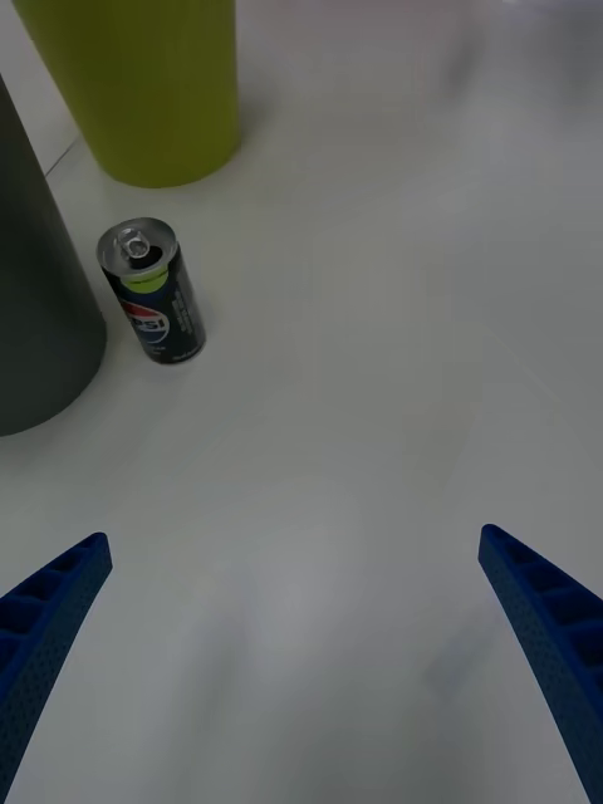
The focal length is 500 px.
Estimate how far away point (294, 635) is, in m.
0.307
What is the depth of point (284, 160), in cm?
50.8
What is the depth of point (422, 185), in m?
0.487
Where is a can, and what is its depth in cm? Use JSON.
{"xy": [147, 269], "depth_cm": 30.9}
